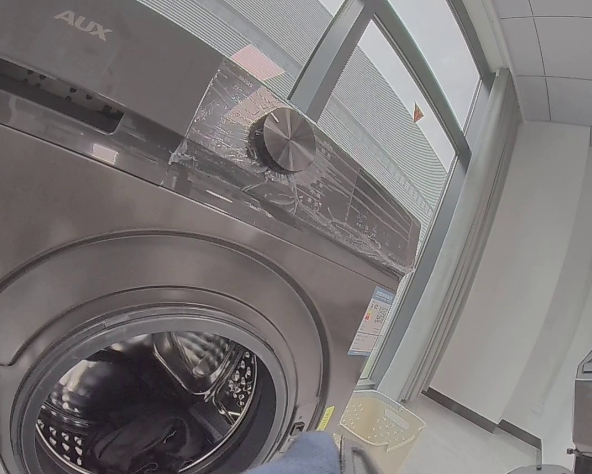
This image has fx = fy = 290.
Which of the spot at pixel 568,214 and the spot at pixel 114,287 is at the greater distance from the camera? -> the spot at pixel 568,214
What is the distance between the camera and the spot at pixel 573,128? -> approx. 194.9 cm
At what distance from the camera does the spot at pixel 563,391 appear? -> approx. 146.7 cm
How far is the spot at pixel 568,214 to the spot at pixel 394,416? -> approx. 236.1 cm
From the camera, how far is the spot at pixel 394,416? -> approx. 85.7 cm
